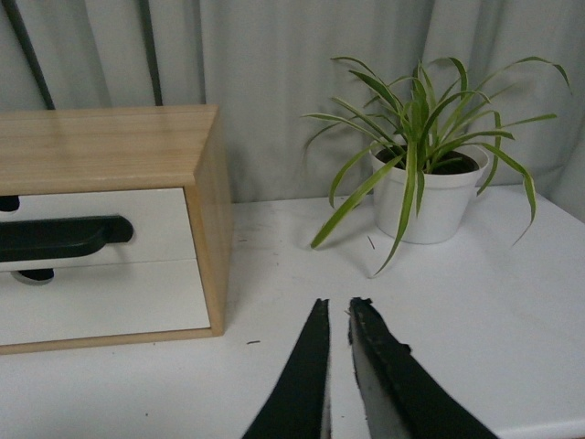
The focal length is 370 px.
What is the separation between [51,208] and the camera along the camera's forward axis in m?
0.32

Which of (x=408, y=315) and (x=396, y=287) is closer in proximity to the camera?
(x=408, y=315)

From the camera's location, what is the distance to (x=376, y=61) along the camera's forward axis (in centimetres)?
59.6

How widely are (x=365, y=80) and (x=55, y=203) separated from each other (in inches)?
18.35

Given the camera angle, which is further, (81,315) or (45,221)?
(81,315)

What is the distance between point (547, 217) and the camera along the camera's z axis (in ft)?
2.19

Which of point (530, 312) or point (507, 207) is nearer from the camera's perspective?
point (530, 312)

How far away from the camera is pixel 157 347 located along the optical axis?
424mm

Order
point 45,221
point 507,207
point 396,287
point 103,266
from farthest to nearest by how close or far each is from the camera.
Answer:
point 507,207 → point 396,287 → point 103,266 → point 45,221

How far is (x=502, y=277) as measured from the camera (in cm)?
52.5

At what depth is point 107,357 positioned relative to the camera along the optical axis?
0.41 metres

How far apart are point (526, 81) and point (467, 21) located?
0.16 m

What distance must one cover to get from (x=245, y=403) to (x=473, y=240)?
1.487ft

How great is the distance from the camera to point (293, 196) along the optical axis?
733 millimetres

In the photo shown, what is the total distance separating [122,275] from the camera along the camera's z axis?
1.221 ft

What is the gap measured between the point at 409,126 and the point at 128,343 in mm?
481

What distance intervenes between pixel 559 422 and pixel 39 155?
57.2 centimetres

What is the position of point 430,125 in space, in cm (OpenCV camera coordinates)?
(20.7, -14.7, 54.3)

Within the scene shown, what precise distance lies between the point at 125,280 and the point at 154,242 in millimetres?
59

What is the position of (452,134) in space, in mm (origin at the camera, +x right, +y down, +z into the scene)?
(252, -141, 574)

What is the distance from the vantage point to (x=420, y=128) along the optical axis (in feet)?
1.77

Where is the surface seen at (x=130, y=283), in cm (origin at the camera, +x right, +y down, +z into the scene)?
(-17.0, 6.2, 37.8)

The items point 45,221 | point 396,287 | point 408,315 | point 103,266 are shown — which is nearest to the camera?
point 45,221
